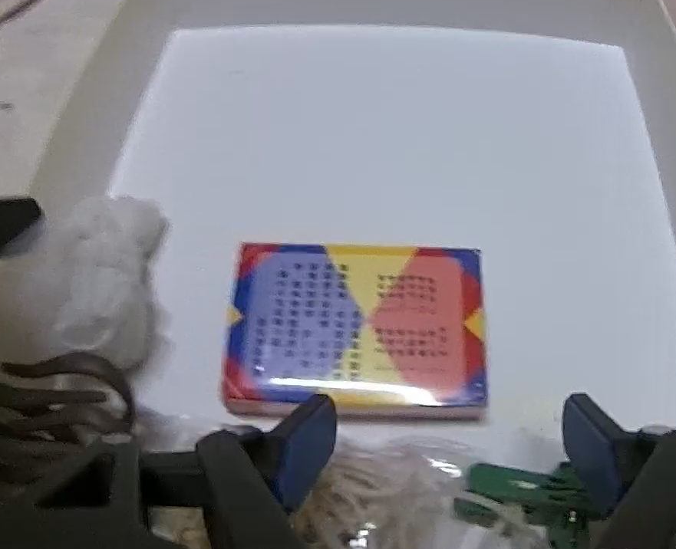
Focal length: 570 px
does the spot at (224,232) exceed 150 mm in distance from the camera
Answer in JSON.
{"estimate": true}
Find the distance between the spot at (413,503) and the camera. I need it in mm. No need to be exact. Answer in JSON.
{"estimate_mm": 169}
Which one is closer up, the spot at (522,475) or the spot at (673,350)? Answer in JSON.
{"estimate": "spot at (522,475)"}
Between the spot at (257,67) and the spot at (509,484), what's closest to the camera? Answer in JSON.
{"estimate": "spot at (509,484)"}
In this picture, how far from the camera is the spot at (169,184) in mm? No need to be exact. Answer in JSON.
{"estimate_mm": 256}
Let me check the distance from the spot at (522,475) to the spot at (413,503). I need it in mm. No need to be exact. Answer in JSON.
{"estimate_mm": 35}
